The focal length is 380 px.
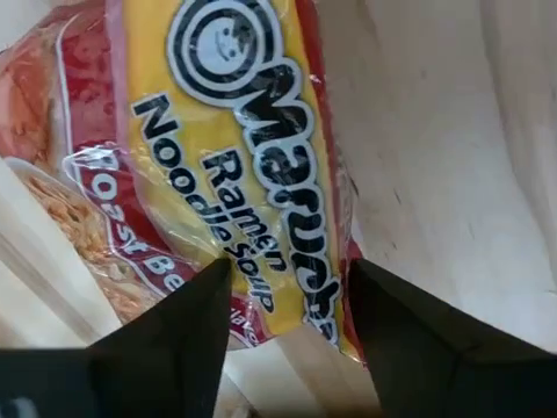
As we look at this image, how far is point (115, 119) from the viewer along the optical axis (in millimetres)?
84

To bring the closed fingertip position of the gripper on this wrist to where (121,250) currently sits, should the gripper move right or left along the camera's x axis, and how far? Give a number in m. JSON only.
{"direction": "left", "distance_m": 0.050}

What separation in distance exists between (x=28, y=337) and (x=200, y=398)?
0.721ft

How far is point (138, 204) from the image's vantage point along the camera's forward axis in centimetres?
9.5

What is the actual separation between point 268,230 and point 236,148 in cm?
2.2

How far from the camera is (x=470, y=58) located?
99 millimetres

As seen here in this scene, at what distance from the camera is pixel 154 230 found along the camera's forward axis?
100mm

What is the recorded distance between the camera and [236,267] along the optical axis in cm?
10.1

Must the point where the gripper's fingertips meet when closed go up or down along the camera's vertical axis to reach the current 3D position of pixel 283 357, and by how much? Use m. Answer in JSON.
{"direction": "down", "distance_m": 0.055}

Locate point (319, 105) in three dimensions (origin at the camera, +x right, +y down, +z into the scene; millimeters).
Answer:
(8, -22, 79)

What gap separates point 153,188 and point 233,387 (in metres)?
0.163

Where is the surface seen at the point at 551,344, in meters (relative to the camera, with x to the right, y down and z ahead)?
(0.105, 0.052, 0.149)

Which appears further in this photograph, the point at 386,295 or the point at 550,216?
the point at 550,216

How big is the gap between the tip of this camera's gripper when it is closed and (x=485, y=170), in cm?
6.5

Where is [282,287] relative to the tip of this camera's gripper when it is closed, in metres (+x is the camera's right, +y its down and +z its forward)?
(-0.003, 0.002, -0.008)

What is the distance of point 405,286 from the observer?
0.087 metres

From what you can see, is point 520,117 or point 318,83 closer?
point 318,83

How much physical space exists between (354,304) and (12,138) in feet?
0.330

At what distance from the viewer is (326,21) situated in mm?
100

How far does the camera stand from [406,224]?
5.17 inches

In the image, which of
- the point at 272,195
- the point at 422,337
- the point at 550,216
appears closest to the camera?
the point at 422,337

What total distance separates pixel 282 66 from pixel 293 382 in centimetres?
17.2

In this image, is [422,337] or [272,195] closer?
[422,337]

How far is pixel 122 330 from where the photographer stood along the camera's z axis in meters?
0.064

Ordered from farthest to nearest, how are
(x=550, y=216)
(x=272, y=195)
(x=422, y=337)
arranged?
1. (x=550, y=216)
2. (x=272, y=195)
3. (x=422, y=337)

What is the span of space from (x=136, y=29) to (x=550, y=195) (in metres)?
0.122

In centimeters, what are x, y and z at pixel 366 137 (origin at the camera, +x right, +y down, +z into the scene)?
(2.6, -2.2, 11.6)
